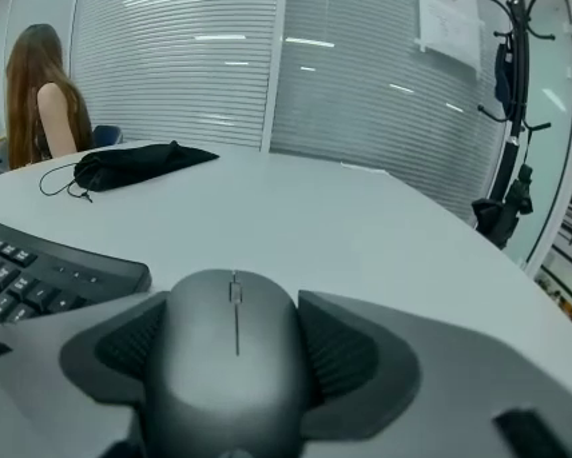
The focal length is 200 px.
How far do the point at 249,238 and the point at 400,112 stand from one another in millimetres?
772

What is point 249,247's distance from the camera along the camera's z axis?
192 millimetres

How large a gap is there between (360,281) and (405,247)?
11.1 cm

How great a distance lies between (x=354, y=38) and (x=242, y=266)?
813 mm

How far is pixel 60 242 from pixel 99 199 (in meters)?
0.10

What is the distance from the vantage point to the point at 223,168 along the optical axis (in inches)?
16.30

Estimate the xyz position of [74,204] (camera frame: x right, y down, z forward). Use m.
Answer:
(-0.267, -0.020, 0.168)

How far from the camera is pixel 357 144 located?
71.3 centimetres

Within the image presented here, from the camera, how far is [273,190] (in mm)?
346

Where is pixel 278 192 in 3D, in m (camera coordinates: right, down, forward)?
(-0.011, -0.060, 0.339)

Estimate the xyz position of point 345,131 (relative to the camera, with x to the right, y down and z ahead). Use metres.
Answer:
(0.228, -0.342, 0.688)

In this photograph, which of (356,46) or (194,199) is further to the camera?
(356,46)

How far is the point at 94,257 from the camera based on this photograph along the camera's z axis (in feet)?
0.31

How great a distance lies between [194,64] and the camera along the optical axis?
53.2 cm

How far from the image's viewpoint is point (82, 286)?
0.249 ft

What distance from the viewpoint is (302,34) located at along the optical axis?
50.9cm

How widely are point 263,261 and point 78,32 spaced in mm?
1352

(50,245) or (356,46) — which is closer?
(50,245)

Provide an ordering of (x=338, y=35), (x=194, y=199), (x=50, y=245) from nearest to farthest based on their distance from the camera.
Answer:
1. (x=50, y=245)
2. (x=194, y=199)
3. (x=338, y=35)

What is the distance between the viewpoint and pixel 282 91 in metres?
0.61

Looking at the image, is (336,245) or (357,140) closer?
(336,245)

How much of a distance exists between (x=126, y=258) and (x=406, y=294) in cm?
24.3

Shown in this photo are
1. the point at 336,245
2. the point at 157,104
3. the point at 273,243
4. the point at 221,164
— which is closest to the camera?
the point at 273,243
